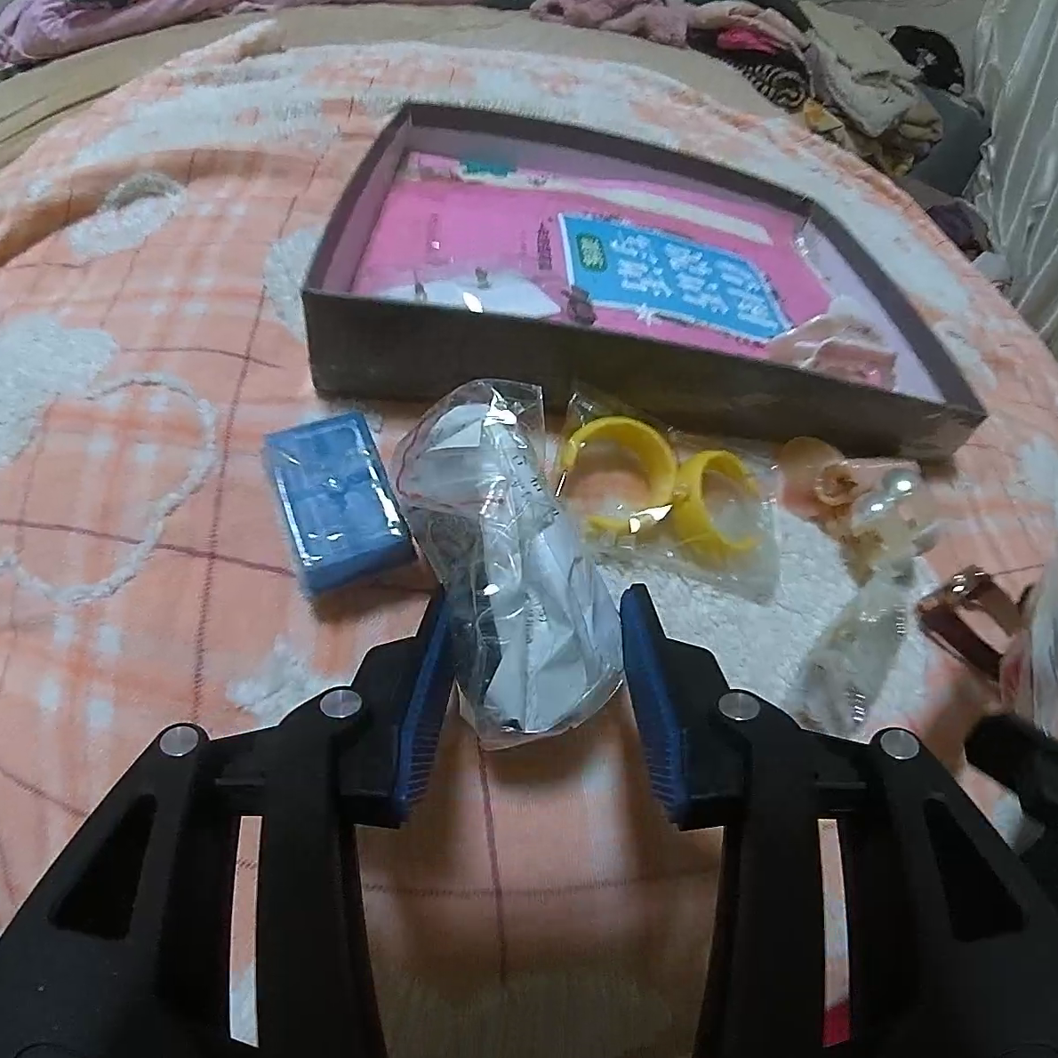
- Give me the range from the camera to the plastic bag at <512, 563>. In millimeters, please. Return JSON.
- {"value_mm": 105}
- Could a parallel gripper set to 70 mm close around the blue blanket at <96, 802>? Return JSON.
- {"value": null}
